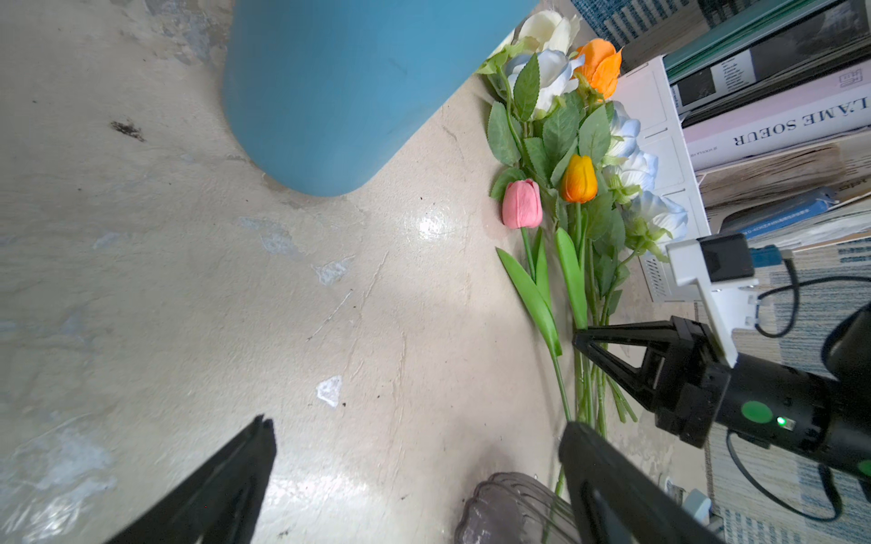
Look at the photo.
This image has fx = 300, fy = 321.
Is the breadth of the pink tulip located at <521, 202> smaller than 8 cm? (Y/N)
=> Y
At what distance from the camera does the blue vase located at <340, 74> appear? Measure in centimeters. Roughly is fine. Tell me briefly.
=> Maybe 10 cm.
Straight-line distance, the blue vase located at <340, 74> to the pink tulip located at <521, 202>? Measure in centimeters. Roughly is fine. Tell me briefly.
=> roughly 21 cm
